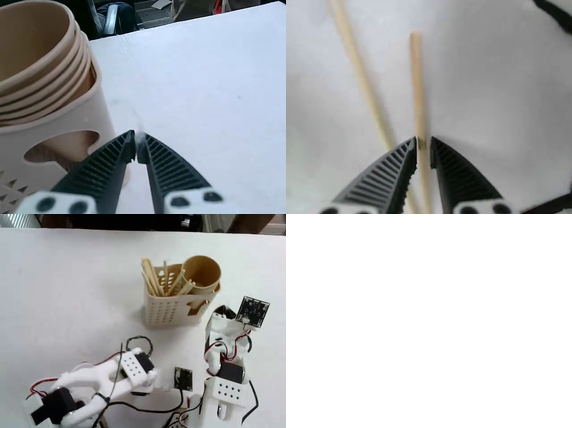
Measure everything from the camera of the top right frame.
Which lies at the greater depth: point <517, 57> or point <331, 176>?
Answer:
Point <331, 176>.
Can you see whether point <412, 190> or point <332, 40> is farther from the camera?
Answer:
Point <412, 190>.
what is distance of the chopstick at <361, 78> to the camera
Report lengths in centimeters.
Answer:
~11.7 centimeters.
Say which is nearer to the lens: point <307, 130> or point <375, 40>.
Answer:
Point <375, 40>.
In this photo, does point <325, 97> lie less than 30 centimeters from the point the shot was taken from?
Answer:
Yes.
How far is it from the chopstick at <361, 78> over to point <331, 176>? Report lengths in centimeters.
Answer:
~8.7 centimeters.
